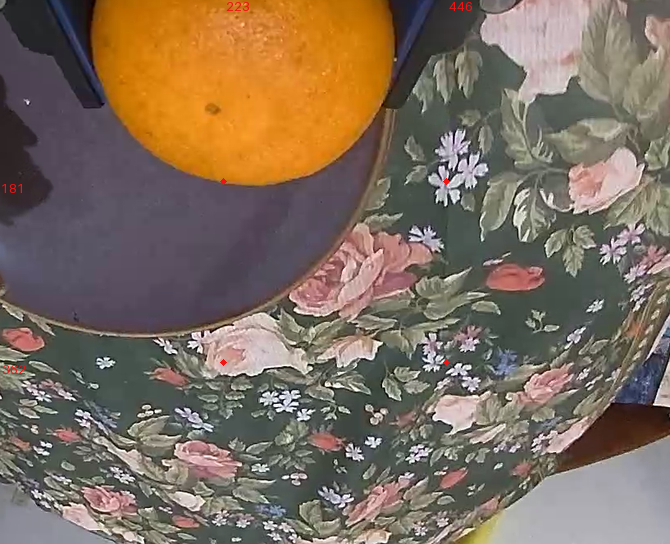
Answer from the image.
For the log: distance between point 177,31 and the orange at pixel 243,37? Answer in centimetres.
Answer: 1.1
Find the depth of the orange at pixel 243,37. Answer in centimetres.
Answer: 7.5
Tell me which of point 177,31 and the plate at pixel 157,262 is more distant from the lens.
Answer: plate at pixel 157,262
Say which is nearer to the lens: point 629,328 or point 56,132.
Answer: point 56,132
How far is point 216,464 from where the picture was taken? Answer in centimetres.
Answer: 34.0
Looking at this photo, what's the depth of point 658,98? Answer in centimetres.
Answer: 13.7
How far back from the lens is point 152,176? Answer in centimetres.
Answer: 15.9
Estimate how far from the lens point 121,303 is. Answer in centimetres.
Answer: 18.3
